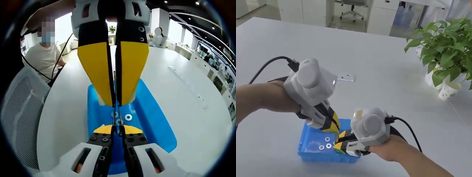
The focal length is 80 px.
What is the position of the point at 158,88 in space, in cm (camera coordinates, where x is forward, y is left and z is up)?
(23.3, -12.9, 0.6)

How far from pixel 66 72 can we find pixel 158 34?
2182 mm

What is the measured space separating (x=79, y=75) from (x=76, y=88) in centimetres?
8.0

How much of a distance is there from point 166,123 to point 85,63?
0.132 meters

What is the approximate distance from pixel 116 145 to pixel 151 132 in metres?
0.074

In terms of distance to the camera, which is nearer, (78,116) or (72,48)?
(78,116)

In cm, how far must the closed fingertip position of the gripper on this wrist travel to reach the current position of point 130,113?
4.9

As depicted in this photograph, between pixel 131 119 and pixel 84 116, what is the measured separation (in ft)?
0.350

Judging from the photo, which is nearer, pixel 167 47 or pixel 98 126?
pixel 98 126

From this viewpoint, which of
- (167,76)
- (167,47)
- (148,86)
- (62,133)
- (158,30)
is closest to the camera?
(62,133)

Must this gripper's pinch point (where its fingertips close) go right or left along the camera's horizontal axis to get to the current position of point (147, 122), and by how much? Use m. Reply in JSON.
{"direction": "right", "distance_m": 0.056}

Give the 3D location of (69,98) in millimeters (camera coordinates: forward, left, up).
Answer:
(199, 147, -24)

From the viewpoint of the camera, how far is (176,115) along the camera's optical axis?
160 millimetres

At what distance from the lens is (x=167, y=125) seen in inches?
3.83

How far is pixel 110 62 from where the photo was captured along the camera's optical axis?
0.050m

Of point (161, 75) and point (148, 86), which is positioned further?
point (161, 75)

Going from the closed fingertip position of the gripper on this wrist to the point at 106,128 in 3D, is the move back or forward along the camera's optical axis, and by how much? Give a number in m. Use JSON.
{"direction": "back", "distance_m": 0.032}

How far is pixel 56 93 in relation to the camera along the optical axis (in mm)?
209

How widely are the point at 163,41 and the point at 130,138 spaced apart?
232.3cm

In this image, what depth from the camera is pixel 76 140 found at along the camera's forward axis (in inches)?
4.66

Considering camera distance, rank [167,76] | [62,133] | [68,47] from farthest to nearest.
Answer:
[68,47] → [167,76] → [62,133]

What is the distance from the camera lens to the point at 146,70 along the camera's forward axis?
0.311 metres

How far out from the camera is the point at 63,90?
0.221 m

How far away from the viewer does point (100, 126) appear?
0.480ft

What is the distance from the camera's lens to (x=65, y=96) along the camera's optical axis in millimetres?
202

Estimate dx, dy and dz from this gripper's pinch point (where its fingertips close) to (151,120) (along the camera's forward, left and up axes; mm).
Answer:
(15, -61, -1)

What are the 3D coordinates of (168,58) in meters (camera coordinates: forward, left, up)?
(0.456, -0.360, 0.230)
